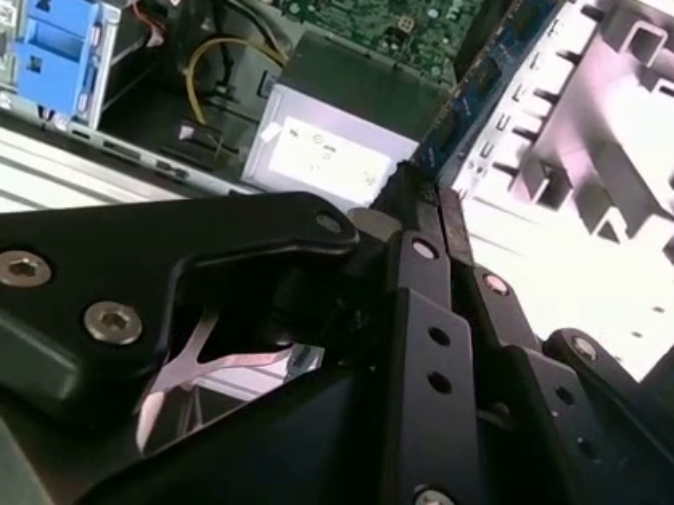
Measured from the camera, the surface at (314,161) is 45 centimetres away.
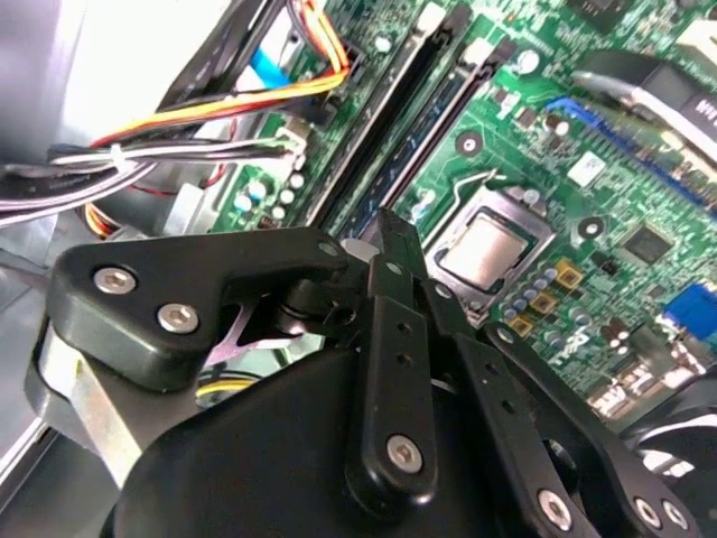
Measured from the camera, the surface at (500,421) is 8 centimetres away.
